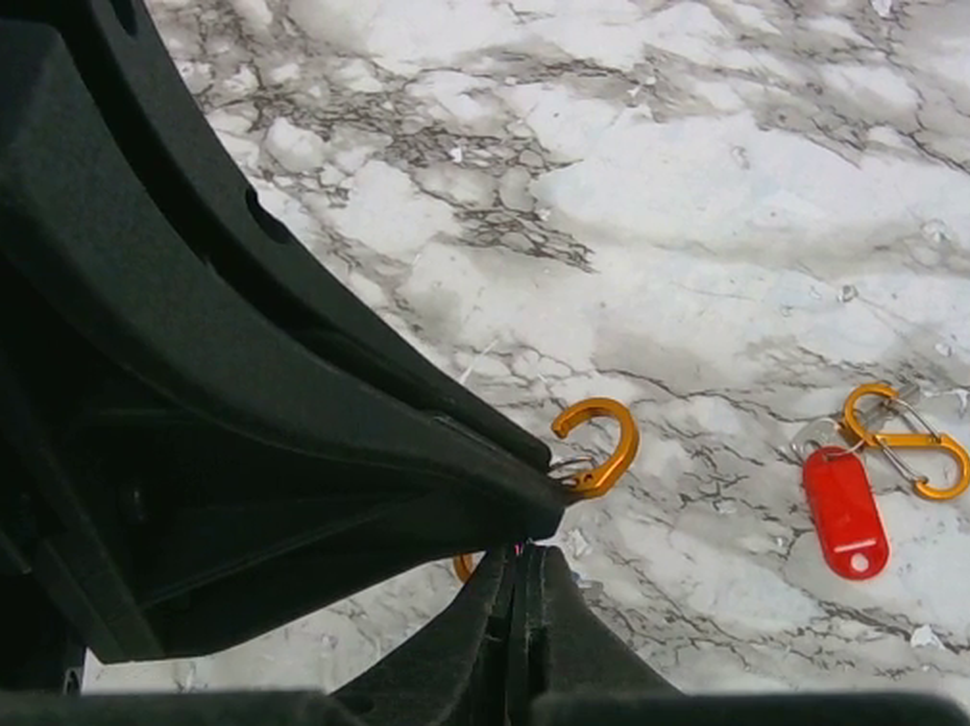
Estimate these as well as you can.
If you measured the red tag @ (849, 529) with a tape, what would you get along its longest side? Somewhere around 4.8 cm.
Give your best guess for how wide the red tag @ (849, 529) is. 2.2 cm or so.
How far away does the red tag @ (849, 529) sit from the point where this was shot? Maybe 26.5 cm.
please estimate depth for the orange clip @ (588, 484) Estimated at 16.2 cm.
